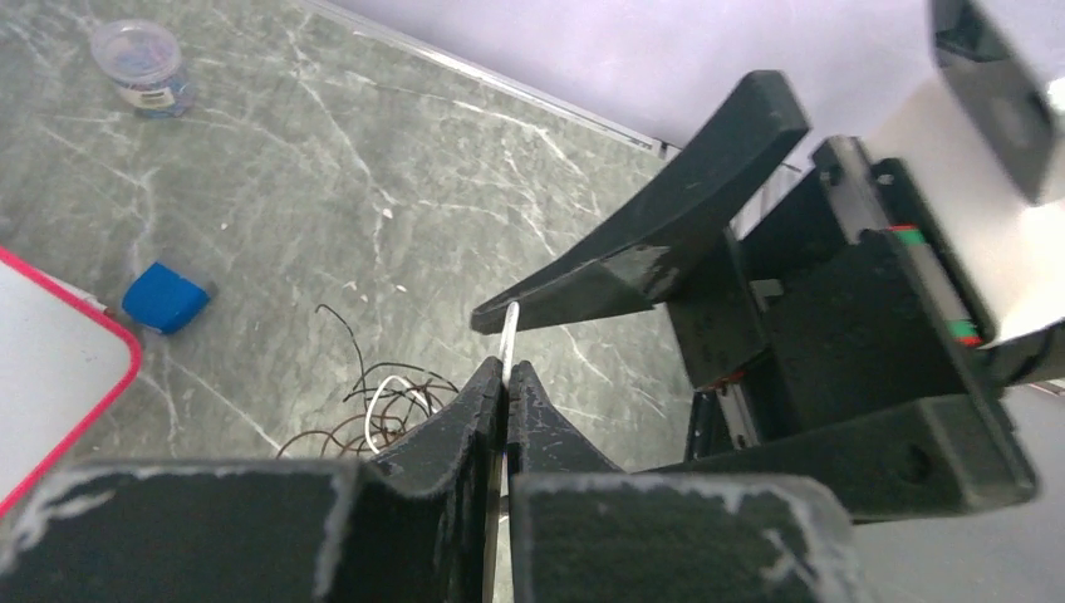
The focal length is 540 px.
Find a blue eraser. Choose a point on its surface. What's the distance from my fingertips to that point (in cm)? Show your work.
Where the fingertips would meet: at (508, 368), depth ~ 14.9 cm
Blue eraser: at (165, 300), depth ~ 39.1 cm
Ahead = object depth - fingertip depth = 39.1 - 14.9 = 24.2 cm
Right of the fingertips ~ -26.1 cm
Down from the fingertips ~ -2.0 cm
Straight-line distance = sqrt(ahead**2 + right**2 + down**2) = sqrt(24.2**2 + (-26.1)**2 + (-2.0)**2) = 35.6 cm
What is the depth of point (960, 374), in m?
0.104
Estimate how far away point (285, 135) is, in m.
0.495
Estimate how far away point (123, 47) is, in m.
0.431
